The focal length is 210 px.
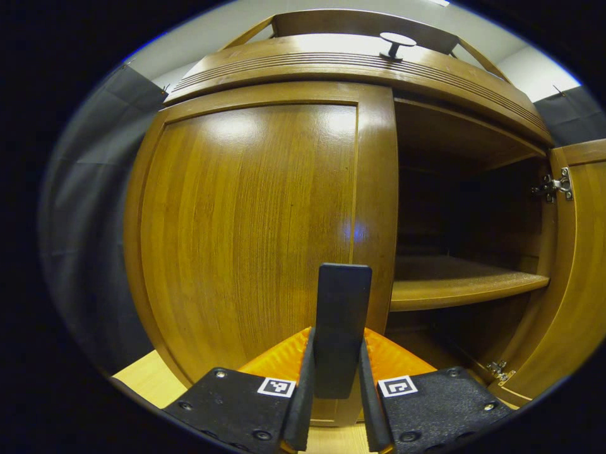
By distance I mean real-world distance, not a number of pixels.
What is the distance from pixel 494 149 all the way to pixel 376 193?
9.57 inches

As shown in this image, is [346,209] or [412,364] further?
[346,209]

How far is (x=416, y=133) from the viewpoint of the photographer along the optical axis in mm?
214

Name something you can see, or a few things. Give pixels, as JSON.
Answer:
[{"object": "metal hinge", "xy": [553, 186]}, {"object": "shoe cabinet", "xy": [364, 69]}, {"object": "round knob", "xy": [396, 42]}]

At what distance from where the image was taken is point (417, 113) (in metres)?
0.160

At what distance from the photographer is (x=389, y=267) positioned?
135 mm

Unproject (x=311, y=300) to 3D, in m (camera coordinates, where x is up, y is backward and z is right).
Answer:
(-0.064, -0.146, 0.005)

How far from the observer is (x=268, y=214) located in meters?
0.150

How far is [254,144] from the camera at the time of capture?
15.2 centimetres

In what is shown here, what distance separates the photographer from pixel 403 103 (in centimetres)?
14.7

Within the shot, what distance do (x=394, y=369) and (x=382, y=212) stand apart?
0.382ft

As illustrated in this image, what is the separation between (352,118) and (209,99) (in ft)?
0.510

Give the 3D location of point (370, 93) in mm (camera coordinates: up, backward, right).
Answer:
(140, -139, 54)

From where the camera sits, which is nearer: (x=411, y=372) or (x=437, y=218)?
(x=411, y=372)

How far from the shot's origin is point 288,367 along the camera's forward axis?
0.078 meters

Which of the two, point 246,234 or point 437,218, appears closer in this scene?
point 246,234

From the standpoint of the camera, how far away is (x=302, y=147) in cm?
14.7

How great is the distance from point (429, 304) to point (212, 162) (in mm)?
247
